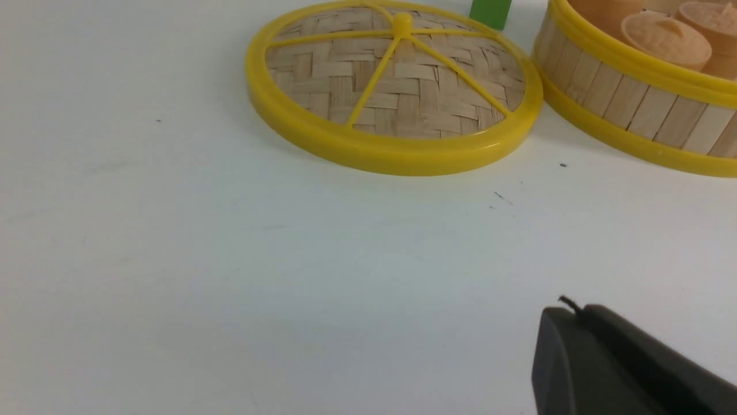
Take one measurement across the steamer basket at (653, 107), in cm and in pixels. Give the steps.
Physical size ≈ 6.6 cm
Edge pixels: (615, 147), (657, 59)
Size in the image = √((657 - 615)² + (147 - 59)²) = 98 px
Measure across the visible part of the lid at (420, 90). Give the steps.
Physical size ≈ 20.7 cm
Edge pixels: (246, 66), (539, 108)
Size in the image = √((539 - 246)² + (108 - 66)²) = 296 px
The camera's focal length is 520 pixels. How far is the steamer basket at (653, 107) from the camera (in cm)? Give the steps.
Depth = focal length × physical size / size in the image = 520 × 6.6 / 98 = 35.0 cm
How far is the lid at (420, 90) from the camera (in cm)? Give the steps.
Depth = focal length × physical size / size in the image = 520 × 20.7 / 296 = 36.4 cm
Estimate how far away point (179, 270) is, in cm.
25.9
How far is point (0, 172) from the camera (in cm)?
29.5
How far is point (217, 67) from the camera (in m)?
0.398
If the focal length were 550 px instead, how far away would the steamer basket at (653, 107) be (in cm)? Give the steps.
Depth = focal length × physical size / size in the image = 550 × 6.6 / 98 = 37.0 cm
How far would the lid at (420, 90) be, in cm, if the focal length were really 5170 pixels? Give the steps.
Depth = focal length × physical size / size in the image = 5170 × 20.7 / 296 = 361.6 cm
